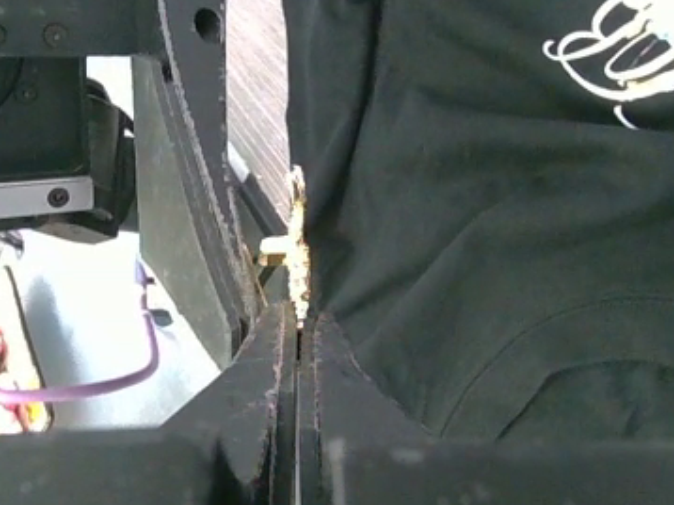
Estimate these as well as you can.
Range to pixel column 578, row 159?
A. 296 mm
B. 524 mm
A
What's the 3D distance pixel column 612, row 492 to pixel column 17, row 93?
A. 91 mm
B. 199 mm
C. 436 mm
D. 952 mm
B
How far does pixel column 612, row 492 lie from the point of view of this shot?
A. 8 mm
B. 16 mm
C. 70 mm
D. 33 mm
D
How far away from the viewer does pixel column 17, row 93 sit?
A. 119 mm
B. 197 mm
B
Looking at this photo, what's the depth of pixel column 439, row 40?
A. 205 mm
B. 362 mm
B
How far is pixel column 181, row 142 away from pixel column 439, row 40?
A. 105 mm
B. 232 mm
B
